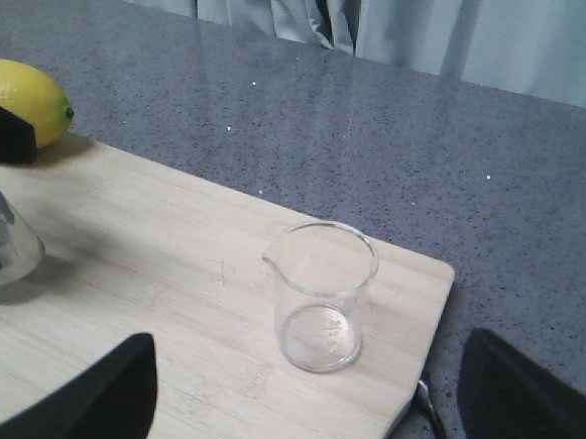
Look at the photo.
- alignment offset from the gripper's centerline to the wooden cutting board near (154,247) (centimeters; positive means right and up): [-10, -5]
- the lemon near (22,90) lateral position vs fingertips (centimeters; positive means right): -19
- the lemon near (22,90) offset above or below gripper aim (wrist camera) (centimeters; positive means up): 4
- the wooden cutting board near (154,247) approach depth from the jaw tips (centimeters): 19
